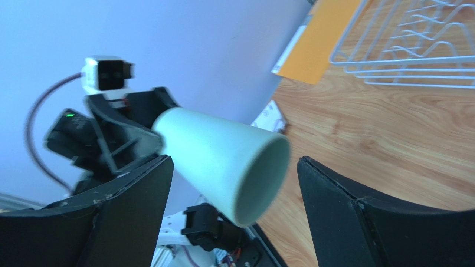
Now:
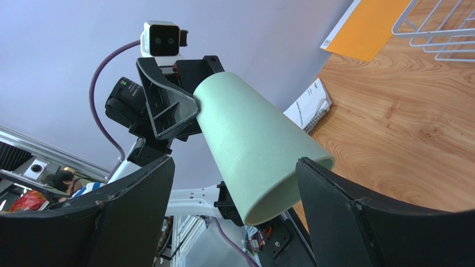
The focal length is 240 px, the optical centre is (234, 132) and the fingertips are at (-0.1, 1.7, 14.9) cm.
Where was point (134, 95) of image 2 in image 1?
[80, 127]
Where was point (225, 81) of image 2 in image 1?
[186, 115]
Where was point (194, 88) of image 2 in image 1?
[150, 121]
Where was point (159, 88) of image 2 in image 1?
[114, 125]
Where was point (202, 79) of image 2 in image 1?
[157, 113]
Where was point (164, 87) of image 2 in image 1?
[120, 124]
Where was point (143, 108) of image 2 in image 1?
[91, 141]
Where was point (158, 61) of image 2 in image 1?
[106, 96]
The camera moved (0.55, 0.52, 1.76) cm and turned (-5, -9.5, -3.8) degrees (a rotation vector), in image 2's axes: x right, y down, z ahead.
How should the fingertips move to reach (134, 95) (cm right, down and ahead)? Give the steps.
Match in image 1: (80, 127)
Lens distortion: small
Corrected for the turn = (80, 127) rotated by (5, 9.5, 3.8) degrees = (132, 99)
Parallax in y = 99 − 95 = 4 px, too small to triangulate
Depth ≈ 35.1 cm
Right of the camera = (x − centre x) × depth ÷ focal length = (134 − 234) × 35.1 ÷ 240 = -14.6 cm
Down from the camera = (y − centre y) × depth ÷ focal length = (95 − 132) × 35.1 ÷ 240 = -5.4 cm
Offset = (right, down, depth) − fingertips = (-14.6, -5.4, 35.1) − (-0.1, 1.7, 14.9) = (-14.5, -7.1, 20.2) cm
Would closing now pinch that exact spot? no
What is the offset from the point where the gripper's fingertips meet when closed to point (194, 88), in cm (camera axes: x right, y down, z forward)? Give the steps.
Match in image 1: (150, 121)
Lens distortion: small
Corrected for the turn = (150, 121) rotated by (5, 9.5, 3.8) degrees = (194, 97)
Parallax in y = 97 − 88 = 9 px, too small to triangulate
Depth ≈ 31.5 cm
Right of the camera = (x − centre x) × depth ÷ focal length = (194 − 234) × 31.5 ÷ 240 = -5.2 cm
Down from the camera = (y − centre y) × depth ÷ focal length = (88 − 132) × 31.5 ÷ 240 = -5.8 cm
Offset = (right, down, depth) − fingertips = (-5.2, -5.8, 31.5) − (-0.1, 1.7, 14.9) = (-5.1, -7.5, 16.6) cm
Would closing now pinch that exact spot? no
